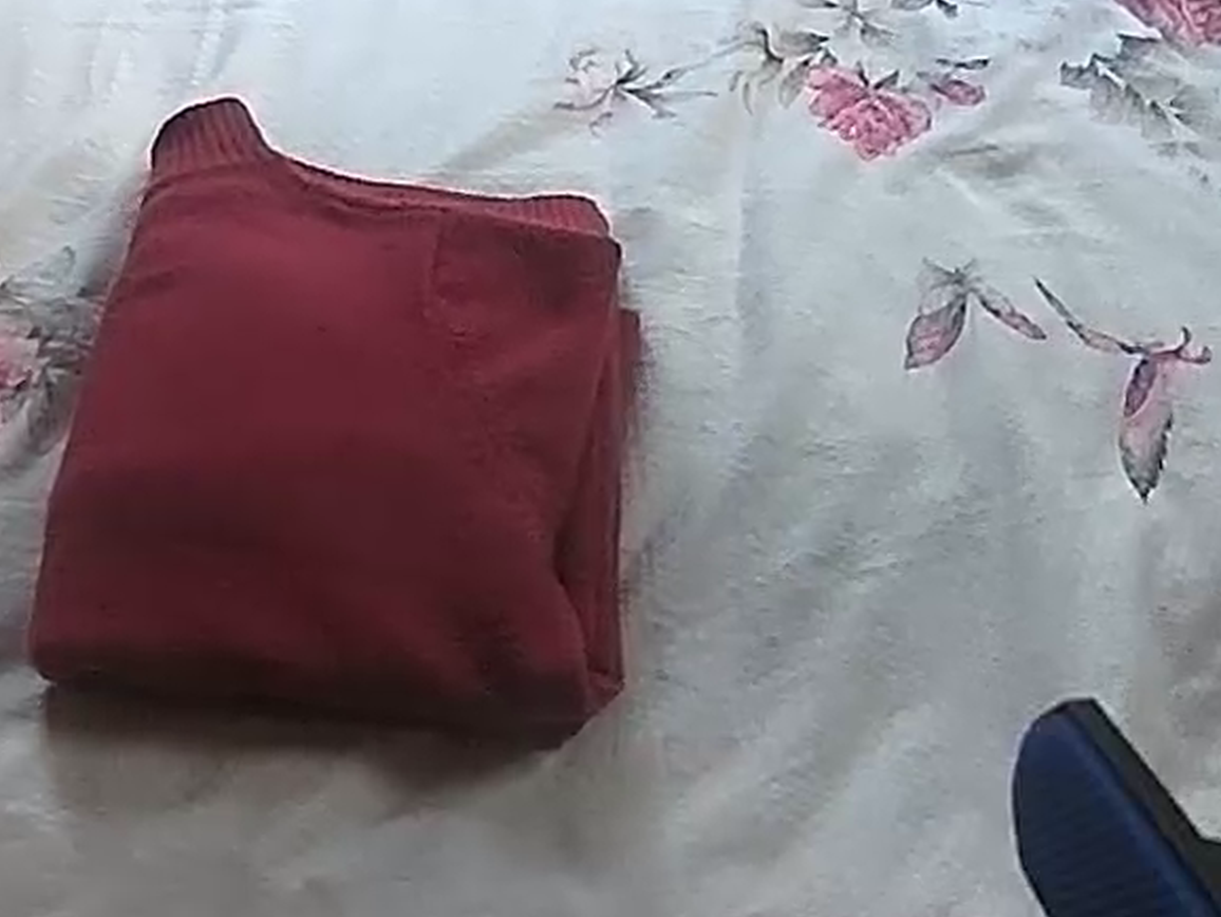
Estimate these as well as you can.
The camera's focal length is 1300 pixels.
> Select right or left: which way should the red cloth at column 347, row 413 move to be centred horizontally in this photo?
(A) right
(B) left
(A)
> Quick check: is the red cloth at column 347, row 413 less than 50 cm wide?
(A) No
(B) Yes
(B)
